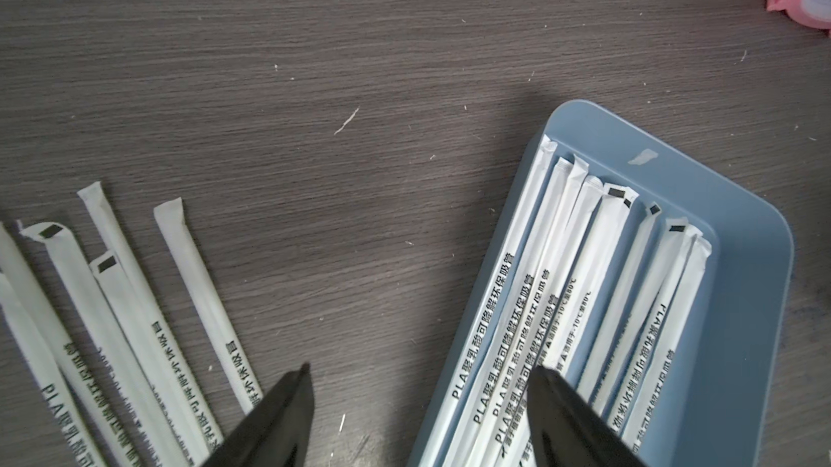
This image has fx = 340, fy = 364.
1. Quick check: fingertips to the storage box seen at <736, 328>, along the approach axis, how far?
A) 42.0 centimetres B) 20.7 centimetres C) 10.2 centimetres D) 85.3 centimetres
C
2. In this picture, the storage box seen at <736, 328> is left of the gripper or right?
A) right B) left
A
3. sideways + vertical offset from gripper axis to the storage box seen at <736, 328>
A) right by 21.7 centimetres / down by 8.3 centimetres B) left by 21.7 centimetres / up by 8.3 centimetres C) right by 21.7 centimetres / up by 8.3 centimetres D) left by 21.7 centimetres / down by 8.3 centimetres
A
